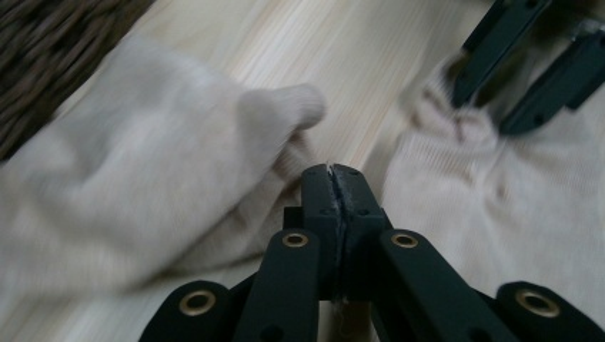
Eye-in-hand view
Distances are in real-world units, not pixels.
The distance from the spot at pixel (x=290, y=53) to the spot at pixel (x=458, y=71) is 3 in.
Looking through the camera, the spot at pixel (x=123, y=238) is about 4 in away.
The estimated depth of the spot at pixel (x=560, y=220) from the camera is 5 in.
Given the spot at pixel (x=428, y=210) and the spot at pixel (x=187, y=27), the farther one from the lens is the spot at pixel (x=187, y=27).
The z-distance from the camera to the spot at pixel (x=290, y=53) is 6 in.
